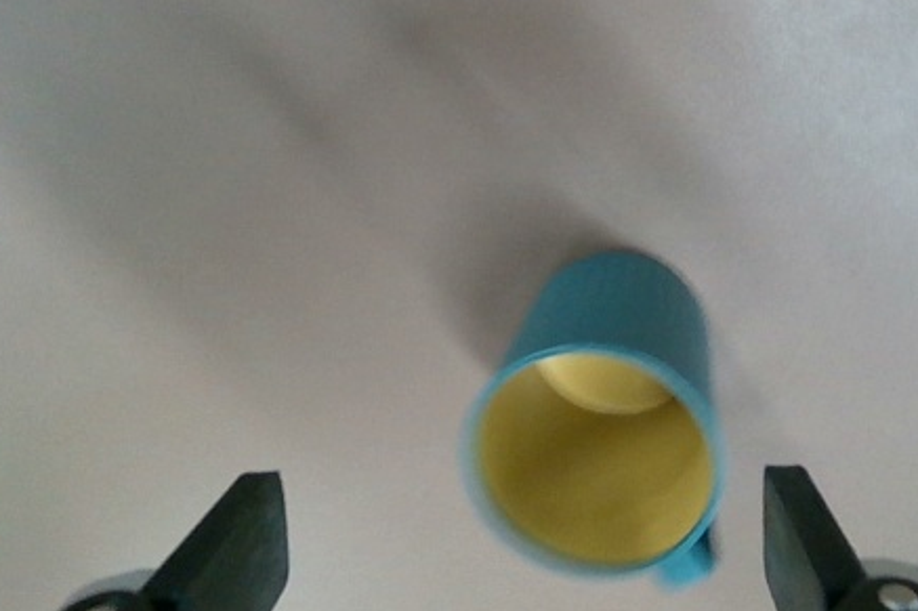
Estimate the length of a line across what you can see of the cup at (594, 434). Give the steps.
Real size ≈ 11.6 cm
Opposite edges: (581, 572), (613, 250)
Size in pixels = sqrt((613 - 581)^2 + (572 - 250)^2) = 324 px
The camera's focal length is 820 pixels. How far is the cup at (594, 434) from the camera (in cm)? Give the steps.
Distance from the camera = focal length * real size / size in pixels = 820 * 11.6 / 324 = 29.4 cm
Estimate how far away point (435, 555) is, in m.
0.382
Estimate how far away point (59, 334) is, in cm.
38.2
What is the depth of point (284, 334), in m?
0.363
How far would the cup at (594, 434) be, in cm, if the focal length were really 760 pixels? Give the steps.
Distance from the camera = focal length * real size / size in pixels = 760 * 11.6 / 324 = 27.2 cm
